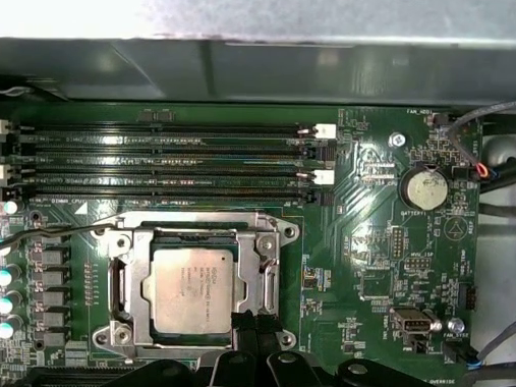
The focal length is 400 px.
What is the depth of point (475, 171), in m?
0.192
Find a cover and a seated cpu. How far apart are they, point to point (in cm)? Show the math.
Cover: pixel (133, 277), depth ≈ 19.4 cm
Seated cpu: pixel (191, 293), depth ≈ 19.4 cm
Offset across the image ≈ 2.9 cm
Depth offset = 19.4 - 19.4 = 0.0 cm
Total distance = sqrt(offset across the image^2 + depth offset^2) = sqrt(2.9^2 + 0.0^2) = 2.9 cm
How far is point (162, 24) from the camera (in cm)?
4.8
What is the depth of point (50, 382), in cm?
20.1
